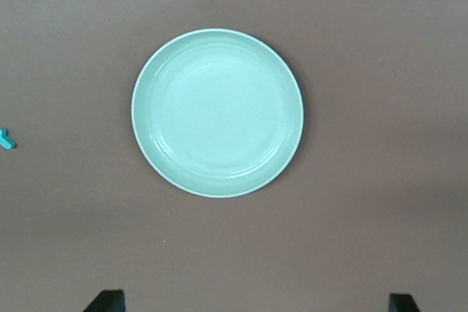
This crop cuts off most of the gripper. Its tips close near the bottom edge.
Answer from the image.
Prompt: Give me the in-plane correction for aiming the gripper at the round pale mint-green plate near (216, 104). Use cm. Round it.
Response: Left by 7cm and up by 6cm

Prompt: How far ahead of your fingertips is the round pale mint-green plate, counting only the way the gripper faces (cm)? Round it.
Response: 38cm

